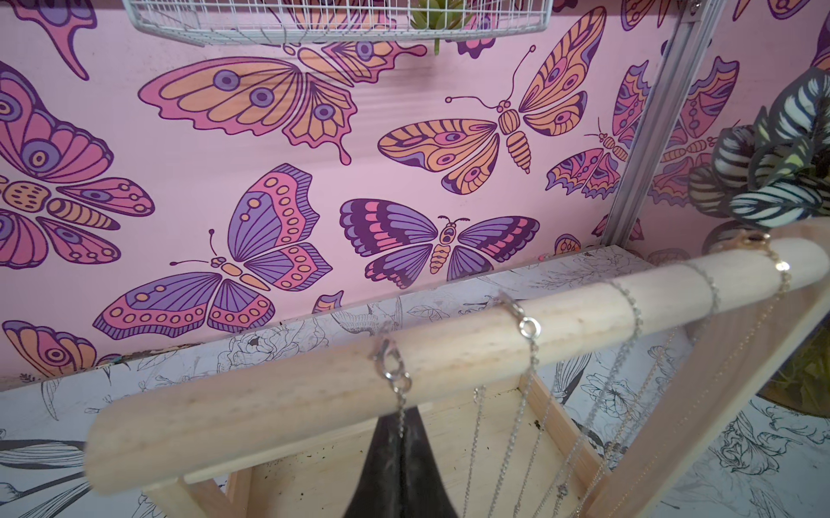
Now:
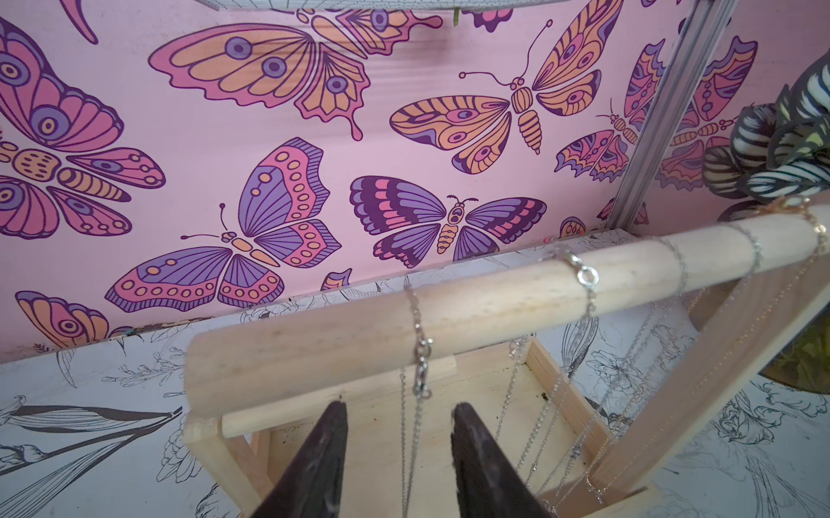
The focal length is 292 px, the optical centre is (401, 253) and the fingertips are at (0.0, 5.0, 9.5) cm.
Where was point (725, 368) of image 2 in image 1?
[705, 405]
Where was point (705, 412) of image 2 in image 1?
[692, 449]
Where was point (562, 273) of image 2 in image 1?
[504, 323]
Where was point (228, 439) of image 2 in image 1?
[192, 485]
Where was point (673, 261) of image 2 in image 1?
[624, 307]
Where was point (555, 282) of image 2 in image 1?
[495, 334]
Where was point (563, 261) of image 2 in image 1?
[507, 310]
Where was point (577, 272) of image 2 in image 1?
[519, 323]
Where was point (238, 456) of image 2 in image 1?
[204, 502]
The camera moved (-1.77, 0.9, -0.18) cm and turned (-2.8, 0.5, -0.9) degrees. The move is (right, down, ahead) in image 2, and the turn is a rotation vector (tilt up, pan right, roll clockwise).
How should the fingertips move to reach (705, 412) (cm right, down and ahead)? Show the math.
Match in image 1: (692, 449)
Lens distortion: small
Without the rotation = (692, 449) rotated by (2.8, -0.5, 0.9) degrees = (675, 432)
Shift in x = 675 - 705 = -30 px
Pixels from centre = 675 - 401 = 274 px
Depth = (focal length * move right - pixels from centre * move ahead) / shift = (292 * (-1.77) - 274 * (-0.18)) / (-30) = (-516.84 - (-49.32)) / (-30) = -467.52 / (-30) = 15.6 cm
Right of the camera ~ 16.3 cm
Down from the camera ~ 8.0 cm
From the fingertips = (right, down, depth) - fingertips = (16.3, 8.0, 15.6) - (0.0, 5.0, 9.5) = (16.3, 3.0, 6.1) cm
Between the fingers? no
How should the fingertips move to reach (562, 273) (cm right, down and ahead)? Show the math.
Match in image 1: (504, 323)
Lens distortion: small
Without the rotation = (504, 323) rotated by (2.8, -0.5, 0.9) degrees = (499, 309)
Shift in x = 499 - 562 = -63 px
Pixels from centre = 499 - 401 = 98 px
Depth = (focal length * move right - pixels from centre * move ahead) / shift = (292 * (-1.77) - 98 * (-0.18)) / (-63) = (-516.84 - (-17.64)) / (-63) = -499.2 / (-63) = 7.9 cm
Right of the camera = (x - centre x) * depth / focal length = (562 - 401) * 7.9 / 292 = 4.4 cm
Down from the camera = (y - centre y) * depth / focal length = (273 - 253) * 7.9 / 292 = 0.5 cm
From the fingertips = (right, down, depth) - fingertips = (4.4, 0.5, 7.9) - (0.0, 5.0, 9.5) = (4.4, -4.5, -1.6) cm
Between the fingers? no
